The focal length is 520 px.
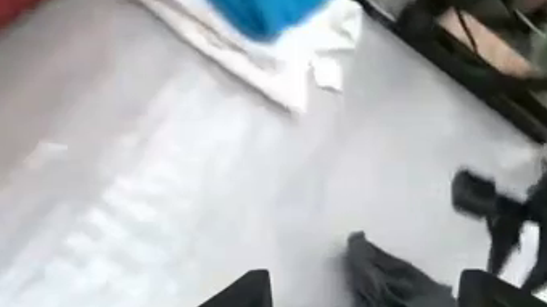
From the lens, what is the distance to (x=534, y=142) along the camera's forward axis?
0.834 meters

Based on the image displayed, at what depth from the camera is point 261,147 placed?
62.4 cm

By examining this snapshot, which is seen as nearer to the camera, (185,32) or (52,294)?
(52,294)

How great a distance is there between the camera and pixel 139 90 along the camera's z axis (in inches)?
23.72

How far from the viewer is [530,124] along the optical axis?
815 millimetres

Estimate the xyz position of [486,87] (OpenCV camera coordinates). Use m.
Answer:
(0.340, -0.105, 0.815)

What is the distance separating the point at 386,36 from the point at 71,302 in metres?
0.611

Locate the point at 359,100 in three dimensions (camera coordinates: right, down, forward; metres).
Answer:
(0.122, -0.073, 0.731)

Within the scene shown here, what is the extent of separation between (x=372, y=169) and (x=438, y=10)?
27.2 cm

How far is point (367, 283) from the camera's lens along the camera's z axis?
0.543 m

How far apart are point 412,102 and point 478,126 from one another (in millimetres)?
124

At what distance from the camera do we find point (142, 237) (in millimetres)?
511

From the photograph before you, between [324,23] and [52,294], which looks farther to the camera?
[324,23]

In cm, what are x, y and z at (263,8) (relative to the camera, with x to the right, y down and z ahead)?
(-1.0, -16.9, 63.6)

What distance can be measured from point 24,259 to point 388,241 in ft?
1.274

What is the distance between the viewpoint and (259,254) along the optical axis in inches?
21.54

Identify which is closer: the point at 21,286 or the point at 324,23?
the point at 21,286

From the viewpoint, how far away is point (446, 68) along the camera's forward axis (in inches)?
32.49

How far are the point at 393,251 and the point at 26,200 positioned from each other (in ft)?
1.297

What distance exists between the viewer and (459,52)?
829 millimetres

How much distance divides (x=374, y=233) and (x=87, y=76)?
14.44 inches
